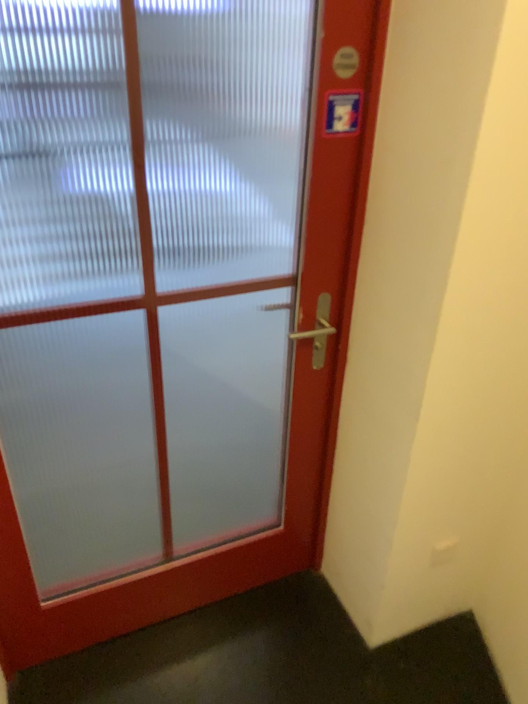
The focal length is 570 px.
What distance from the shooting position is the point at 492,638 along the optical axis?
173 centimetres

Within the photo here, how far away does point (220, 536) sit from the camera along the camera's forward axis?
1.90 meters

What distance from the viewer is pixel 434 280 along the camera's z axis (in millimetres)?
1177

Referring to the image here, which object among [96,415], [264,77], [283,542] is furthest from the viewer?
[96,415]

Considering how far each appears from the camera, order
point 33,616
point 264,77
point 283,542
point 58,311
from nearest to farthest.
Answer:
point 58,311
point 33,616
point 283,542
point 264,77

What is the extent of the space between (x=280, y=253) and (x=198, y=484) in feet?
3.30

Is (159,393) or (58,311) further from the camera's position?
(159,393)

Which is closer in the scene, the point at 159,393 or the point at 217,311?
the point at 159,393

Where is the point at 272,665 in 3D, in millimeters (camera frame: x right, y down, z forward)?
(28, 951, 1702)

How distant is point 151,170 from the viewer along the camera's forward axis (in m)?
2.64

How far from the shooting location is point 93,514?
2.21m

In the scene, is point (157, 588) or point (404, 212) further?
point (157, 588)

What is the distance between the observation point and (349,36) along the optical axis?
3.91 feet

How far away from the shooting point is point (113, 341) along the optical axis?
10.7 feet

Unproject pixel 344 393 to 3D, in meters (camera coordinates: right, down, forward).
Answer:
(0.23, 0.14, 1.63)

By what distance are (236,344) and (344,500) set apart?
1190 mm

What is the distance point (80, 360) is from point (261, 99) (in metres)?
1.69

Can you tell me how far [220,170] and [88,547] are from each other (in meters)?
1.59

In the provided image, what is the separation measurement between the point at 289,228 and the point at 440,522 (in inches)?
47.6

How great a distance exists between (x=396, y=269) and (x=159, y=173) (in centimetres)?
169

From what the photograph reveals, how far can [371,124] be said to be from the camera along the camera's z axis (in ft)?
4.18

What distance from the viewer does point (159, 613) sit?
5.93ft

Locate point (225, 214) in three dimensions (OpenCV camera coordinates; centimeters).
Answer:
(-16, -57, 253)
